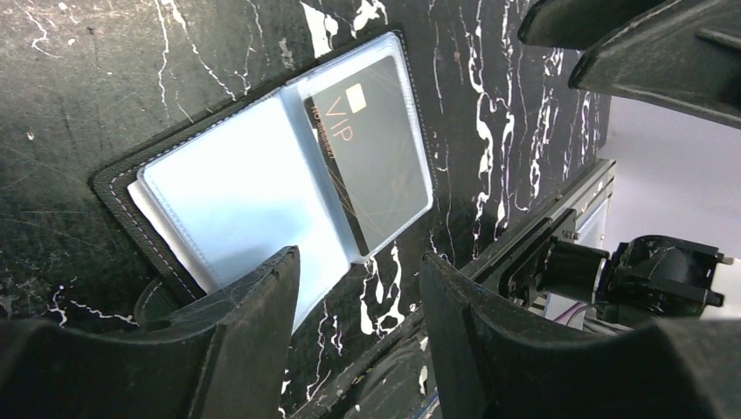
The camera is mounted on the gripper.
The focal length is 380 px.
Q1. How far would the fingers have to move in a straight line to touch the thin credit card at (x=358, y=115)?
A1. approx. 65 millimeters

